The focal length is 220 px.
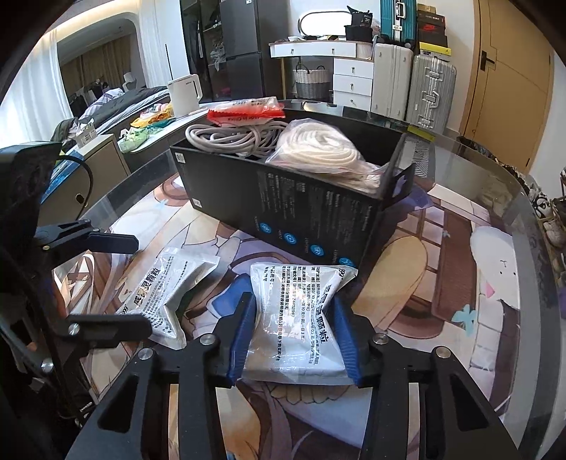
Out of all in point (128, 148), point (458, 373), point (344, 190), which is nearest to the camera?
point (458, 373)

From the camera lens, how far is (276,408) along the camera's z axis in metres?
0.097

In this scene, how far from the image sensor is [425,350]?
0.112 m

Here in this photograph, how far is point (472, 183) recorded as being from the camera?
25.3 cm

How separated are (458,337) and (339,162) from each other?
152 mm

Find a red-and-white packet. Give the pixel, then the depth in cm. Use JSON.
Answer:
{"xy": [248, 110], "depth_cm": 14.5}

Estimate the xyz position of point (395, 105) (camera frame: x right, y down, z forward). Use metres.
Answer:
(0.818, -1.123, 1.336)

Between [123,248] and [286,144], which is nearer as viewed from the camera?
[286,144]

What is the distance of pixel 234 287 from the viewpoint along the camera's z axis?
151 millimetres

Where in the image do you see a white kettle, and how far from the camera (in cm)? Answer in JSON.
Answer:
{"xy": [184, 96], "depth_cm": 80.0}

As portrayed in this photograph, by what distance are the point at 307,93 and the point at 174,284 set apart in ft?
6.932

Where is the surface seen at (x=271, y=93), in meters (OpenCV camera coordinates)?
(-0.240, -1.608, 1.889)

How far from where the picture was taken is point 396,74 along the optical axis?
44.50 inches

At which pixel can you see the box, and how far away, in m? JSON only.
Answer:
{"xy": [294, 198], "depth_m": 0.123}

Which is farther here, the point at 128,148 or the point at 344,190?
the point at 128,148

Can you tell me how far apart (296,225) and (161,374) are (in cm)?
11.3

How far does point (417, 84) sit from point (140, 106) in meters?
2.171

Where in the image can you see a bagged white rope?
[318,145]

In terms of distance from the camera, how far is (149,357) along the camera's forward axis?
0.061m

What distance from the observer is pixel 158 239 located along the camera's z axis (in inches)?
7.25

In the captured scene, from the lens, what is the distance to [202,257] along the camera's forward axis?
15.7 cm

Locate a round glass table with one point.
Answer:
(495, 177)
